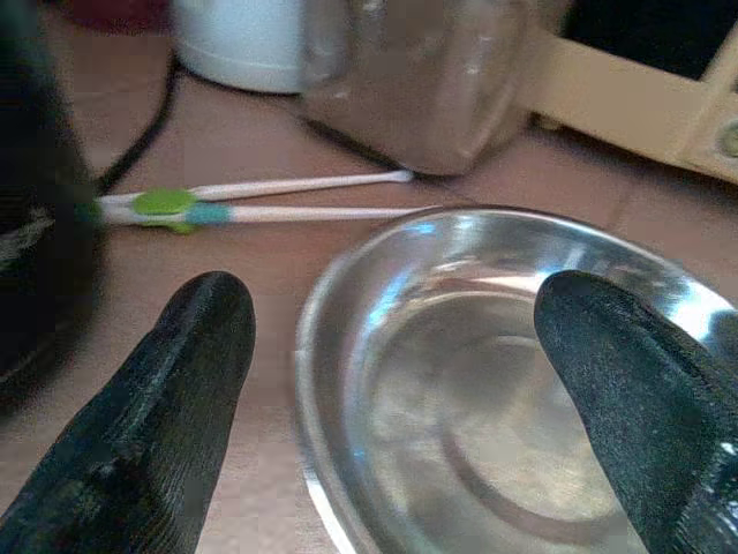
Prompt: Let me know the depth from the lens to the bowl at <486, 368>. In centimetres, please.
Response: 17.1

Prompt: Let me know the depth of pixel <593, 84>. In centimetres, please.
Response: 27.1

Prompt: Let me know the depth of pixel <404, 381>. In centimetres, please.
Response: 16.3

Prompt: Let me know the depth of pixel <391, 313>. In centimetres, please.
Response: 17.7

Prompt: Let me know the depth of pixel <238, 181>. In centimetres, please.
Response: 23.4

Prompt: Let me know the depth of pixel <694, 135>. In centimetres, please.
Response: 25.4

